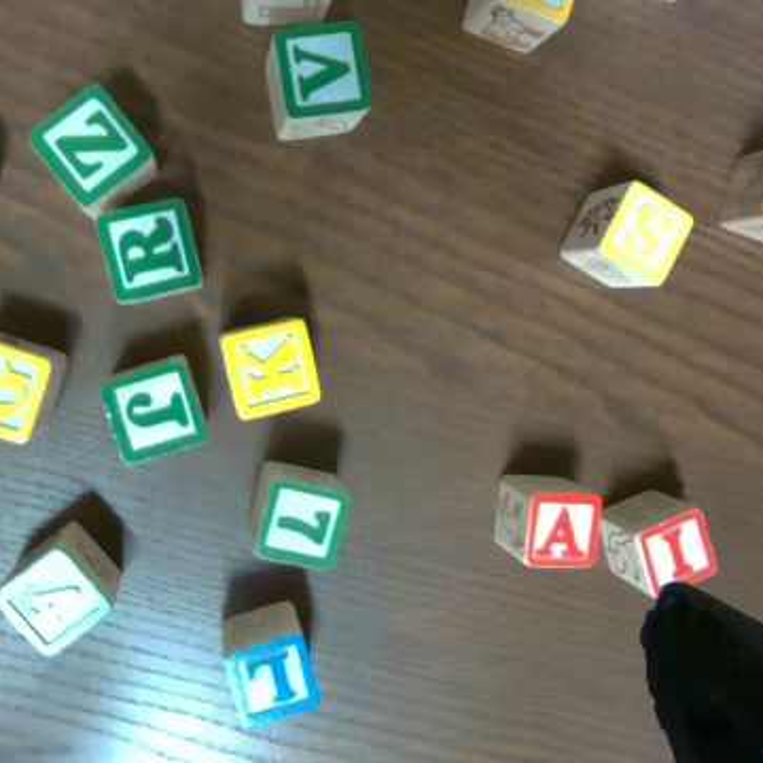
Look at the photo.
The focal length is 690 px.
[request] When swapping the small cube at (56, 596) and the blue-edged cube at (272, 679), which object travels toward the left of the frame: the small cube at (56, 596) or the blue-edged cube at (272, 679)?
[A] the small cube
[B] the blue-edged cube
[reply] B
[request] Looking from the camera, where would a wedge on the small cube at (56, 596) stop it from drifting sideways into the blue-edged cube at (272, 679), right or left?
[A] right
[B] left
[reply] A
